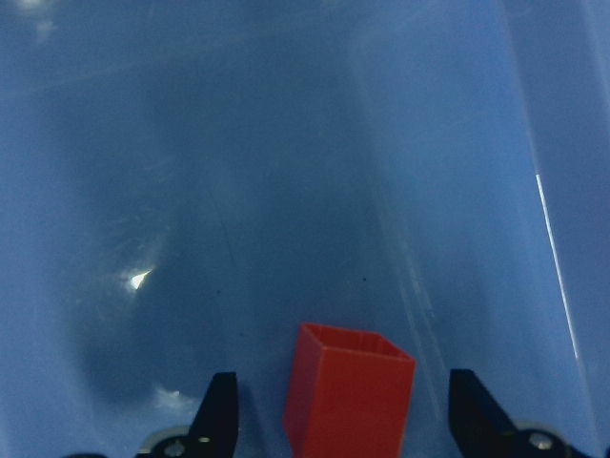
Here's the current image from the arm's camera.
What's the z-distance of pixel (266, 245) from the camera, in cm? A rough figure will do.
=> About 16 cm.
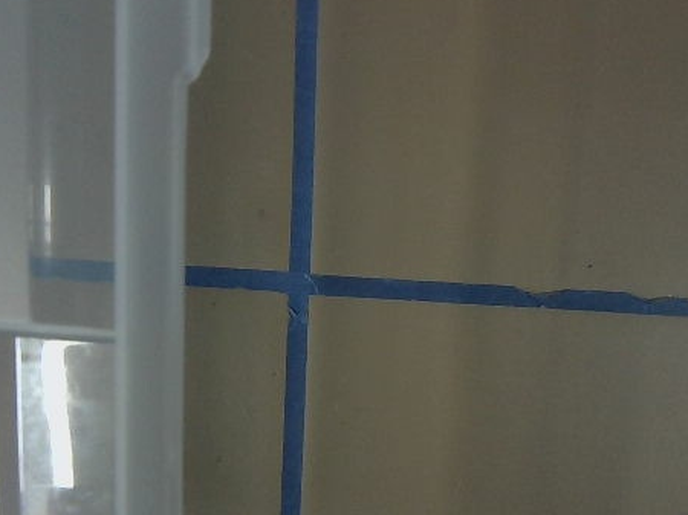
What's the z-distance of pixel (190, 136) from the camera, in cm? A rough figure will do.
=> About 34 cm.
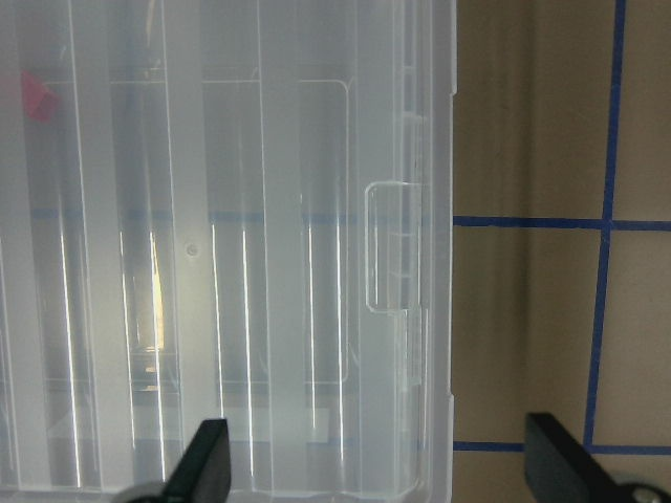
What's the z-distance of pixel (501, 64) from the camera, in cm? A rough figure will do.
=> About 47 cm.
